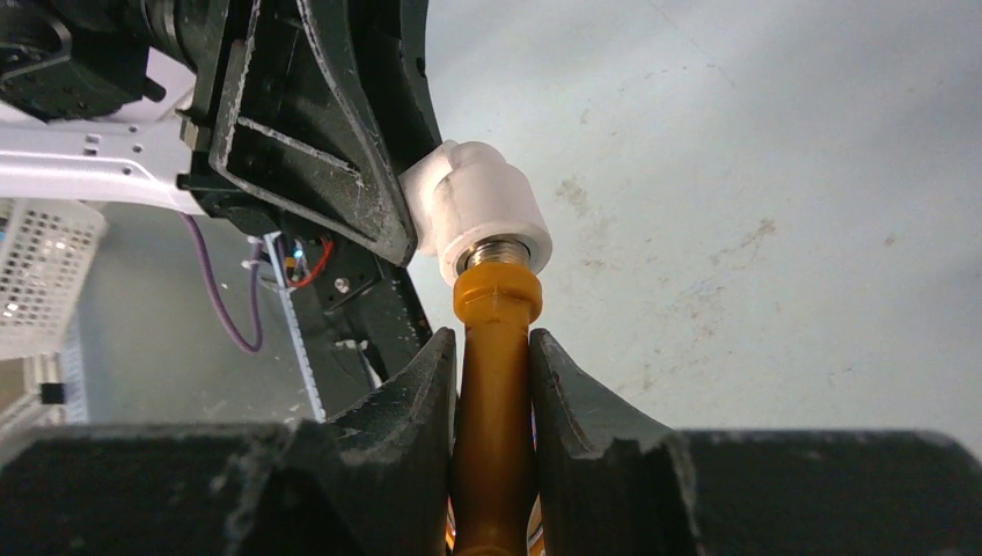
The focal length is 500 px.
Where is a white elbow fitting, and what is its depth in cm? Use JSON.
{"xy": [468, 191], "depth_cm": 16.2}
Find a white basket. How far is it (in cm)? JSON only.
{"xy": [52, 231], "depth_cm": 63.0}
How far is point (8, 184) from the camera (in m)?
0.358
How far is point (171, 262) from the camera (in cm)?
61.1
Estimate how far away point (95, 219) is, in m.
0.670
